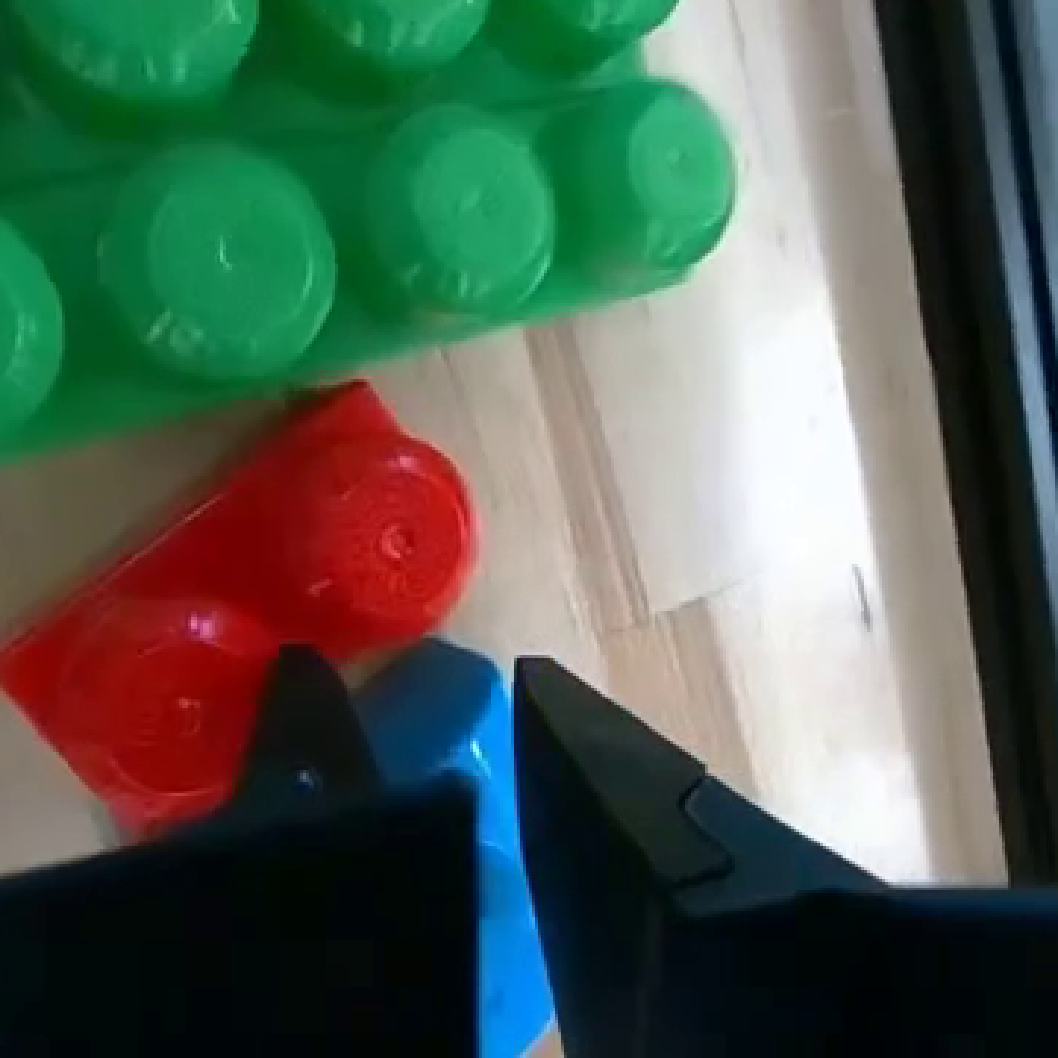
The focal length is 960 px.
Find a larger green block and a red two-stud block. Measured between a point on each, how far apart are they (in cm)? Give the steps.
Larger green block: pixel (110, 210), depth ≈ 10.8 cm
Red two-stud block: pixel (318, 556), depth ≈ 12.1 cm
Offset in the image plane ≈ 4.6 cm
Depth offset = 12.1 - 10.8 = 1.3 cm
Total distance = sqrt(offset in the image plane^2 + depth offset^2) = sqrt(4.6^2 + 1.3^2) = 4.8 cm
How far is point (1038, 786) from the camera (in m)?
0.221
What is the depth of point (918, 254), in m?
0.202
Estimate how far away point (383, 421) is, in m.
0.135
